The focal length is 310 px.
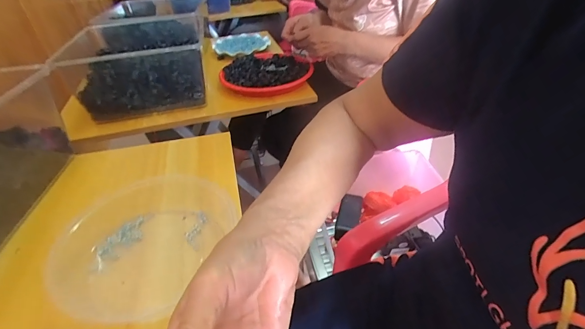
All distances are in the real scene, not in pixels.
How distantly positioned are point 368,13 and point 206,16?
37.73 inches

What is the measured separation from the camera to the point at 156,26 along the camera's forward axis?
2.888ft

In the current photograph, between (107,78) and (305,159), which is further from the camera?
(107,78)

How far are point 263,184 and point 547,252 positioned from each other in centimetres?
109.3

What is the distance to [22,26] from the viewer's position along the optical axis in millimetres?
1100

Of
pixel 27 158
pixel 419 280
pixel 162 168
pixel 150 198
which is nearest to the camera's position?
pixel 419 280

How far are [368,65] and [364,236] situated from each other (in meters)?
0.535

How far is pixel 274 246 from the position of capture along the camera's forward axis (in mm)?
230

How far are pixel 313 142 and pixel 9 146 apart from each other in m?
0.464

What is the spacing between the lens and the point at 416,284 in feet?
1.206

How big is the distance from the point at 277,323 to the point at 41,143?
0.494 metres

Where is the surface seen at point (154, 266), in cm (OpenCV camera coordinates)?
(-15.6, 11.5, 35.6)

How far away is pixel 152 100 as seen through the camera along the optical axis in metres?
0.737

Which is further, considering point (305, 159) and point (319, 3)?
point (319, 3)

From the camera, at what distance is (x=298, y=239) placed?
25.2 cm

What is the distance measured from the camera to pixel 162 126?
68.2cm

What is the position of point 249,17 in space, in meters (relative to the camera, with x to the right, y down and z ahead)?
(-0.202, -0.685, 1.467)

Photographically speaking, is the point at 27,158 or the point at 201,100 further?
the point at 201,100

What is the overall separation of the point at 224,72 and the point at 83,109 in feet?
1.085

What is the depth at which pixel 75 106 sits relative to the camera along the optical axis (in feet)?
2.150

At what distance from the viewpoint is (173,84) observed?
2.562ft

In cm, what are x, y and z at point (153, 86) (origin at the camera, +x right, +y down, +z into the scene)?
(-33.8, -18.9, 76.1)

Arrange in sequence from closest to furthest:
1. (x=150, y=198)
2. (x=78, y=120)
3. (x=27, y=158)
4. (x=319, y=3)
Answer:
(x=150, y=198)
(x=27, y=158)
(x=78, y=120)
(x=319, y=3)
